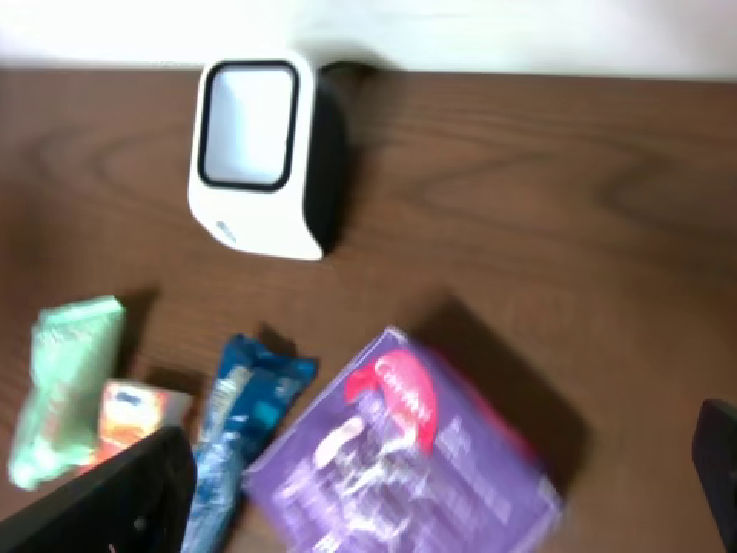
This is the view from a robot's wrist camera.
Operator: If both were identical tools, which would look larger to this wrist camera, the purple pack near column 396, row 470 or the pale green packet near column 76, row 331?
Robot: the purple pack
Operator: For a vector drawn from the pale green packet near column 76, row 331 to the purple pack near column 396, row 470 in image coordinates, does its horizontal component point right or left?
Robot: right
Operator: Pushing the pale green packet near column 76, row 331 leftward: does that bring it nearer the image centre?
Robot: no
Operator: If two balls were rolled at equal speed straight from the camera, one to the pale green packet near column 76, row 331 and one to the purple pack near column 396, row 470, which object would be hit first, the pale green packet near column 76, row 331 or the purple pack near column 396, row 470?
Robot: the purple pack
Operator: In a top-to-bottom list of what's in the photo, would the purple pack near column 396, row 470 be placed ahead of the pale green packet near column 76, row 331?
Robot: no
